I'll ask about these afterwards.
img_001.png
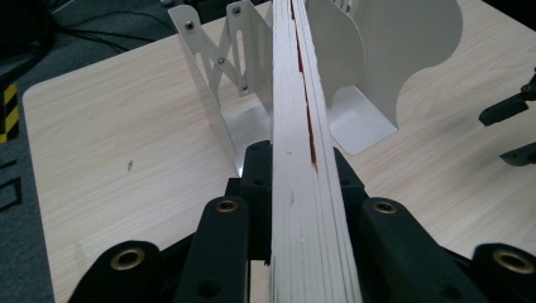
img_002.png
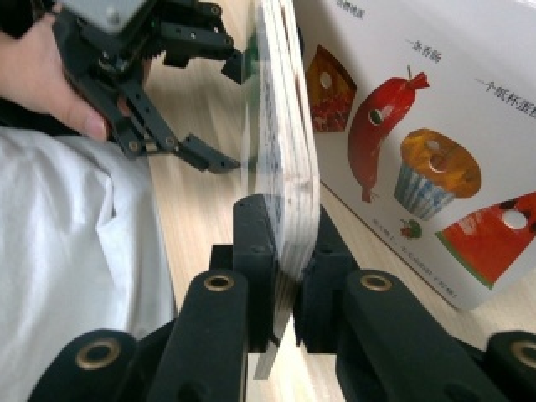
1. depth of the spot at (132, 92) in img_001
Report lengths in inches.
16.5 inches
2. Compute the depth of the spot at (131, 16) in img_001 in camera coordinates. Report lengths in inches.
60.3 inches
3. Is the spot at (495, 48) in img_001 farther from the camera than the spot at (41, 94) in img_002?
yep
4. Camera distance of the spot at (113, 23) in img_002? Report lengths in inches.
7.4 inches
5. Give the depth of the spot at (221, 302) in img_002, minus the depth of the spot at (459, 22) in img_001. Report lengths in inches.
-7.2 inches
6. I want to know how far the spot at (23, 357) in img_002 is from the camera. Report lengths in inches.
8.6 inches
